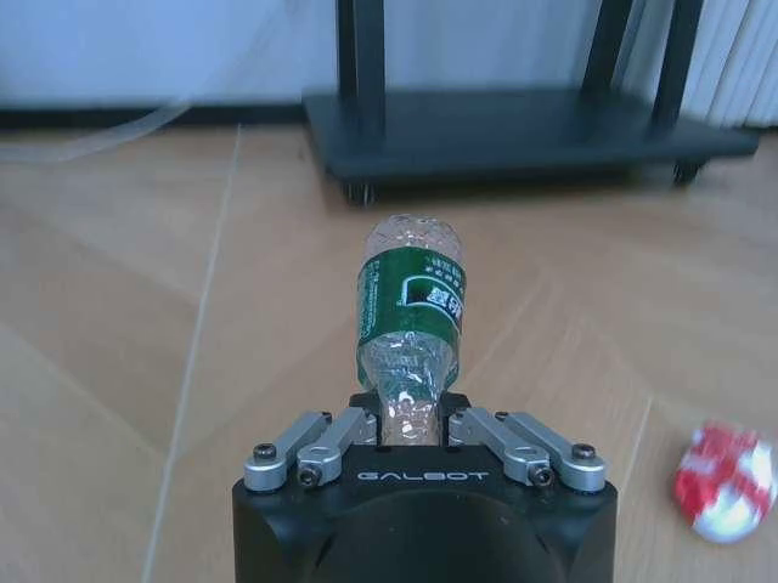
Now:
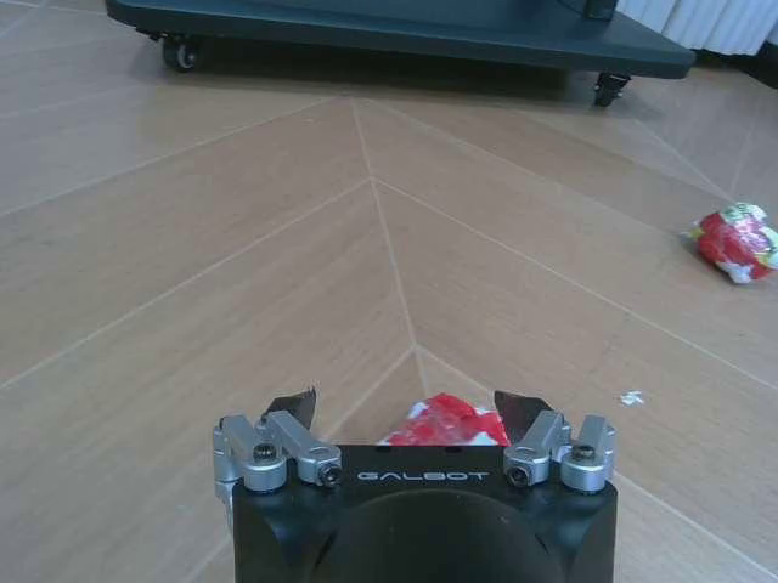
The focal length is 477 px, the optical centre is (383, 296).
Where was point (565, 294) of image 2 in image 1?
[743, 342]
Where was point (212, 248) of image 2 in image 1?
[482, 338]
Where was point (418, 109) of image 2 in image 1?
[548, 210]
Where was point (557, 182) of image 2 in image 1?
[685, 255]
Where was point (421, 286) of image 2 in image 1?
[639, 348]
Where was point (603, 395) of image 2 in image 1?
out of view
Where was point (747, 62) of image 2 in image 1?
out of view
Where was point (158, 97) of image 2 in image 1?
[362, 227]
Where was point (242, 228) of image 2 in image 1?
[492, 321]
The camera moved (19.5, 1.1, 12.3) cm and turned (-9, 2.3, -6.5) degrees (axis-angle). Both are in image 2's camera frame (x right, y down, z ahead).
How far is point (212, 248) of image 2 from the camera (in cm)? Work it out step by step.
Same point in image 1: (482, 338)
Lens distortion: small
With the camera's turn undone = (482, 338) rotated by (9, -2.3, 6.5) degrees = (461, 273)
Shift in x = 461 − 212 = 249 px
Pixels from centre = 461 − 383 = 78 px
Depth = (focal length × move right − pixels from centre × move ahead) ÷ shift = (477 × 19.5 − 78 × 12.3) ÷ 249 = (9301.5 − 959.4) ÷ 249 = 8342.1 ÷ 249 = 33.5 cm
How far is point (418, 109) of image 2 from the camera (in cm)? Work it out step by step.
Same point in image 1: (548, 210)
Lens distortion: small
With the camera's turn undone = (548, 210) rotated by (9, -2.3, 6.5) degrees = (546, 151)
Shift in x = 546 − 418 = 128 px
Pixels from centre = 546 − 383 = 163 px
Depth = (focal length × move right − pixels from centre × move ahead) ÷ shift = (477 × 19.5 − 163 × 12.3) ÷ 128 = (9301.5 − 2004.9) ÷ 128 = 7296.6 ÷ 128 = 57.0 cm
